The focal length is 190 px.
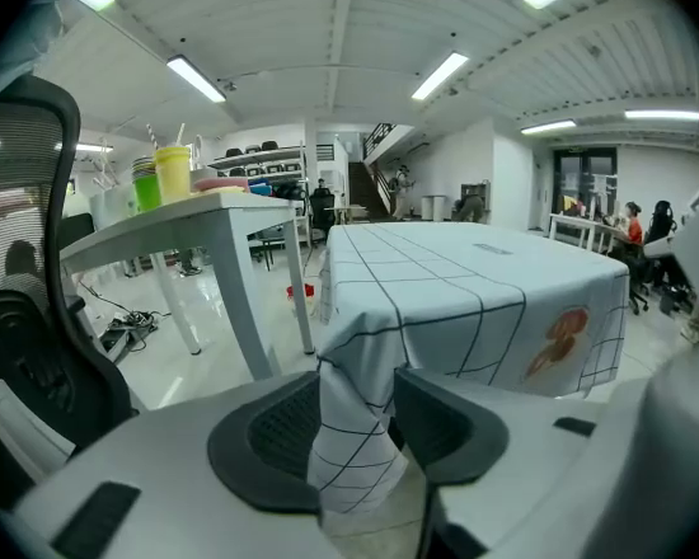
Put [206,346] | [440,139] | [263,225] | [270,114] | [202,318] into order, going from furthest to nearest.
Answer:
[440,139], [270,114], [202,318], [206,346], [263,225]

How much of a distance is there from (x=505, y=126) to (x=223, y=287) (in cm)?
568.2

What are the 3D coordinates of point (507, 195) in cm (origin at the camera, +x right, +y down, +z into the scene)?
(365.2, -198.2, 346.0)

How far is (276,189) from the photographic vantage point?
2.180 ft

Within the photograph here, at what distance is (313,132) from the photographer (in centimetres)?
346.5

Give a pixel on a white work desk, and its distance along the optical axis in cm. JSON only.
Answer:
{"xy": [209, 217], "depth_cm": 25.7}

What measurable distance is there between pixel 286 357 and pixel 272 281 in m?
1.28

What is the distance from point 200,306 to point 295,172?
291.7 centimetres

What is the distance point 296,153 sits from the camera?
3.29 m

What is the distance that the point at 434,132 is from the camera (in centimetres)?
439.4

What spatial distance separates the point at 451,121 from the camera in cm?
352.2

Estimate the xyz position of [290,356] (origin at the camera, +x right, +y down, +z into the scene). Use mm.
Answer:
(-330, 426, 1003)

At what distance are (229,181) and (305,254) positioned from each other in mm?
2878

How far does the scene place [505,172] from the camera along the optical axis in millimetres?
3267

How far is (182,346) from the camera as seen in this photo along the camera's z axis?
1051mm

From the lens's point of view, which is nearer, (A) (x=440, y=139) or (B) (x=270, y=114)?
(B) (x=270, y=114)

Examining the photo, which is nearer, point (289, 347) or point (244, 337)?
point (244, 337)

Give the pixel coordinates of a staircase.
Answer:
(379, 140)

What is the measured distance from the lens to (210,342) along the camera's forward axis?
110.8 centimetres
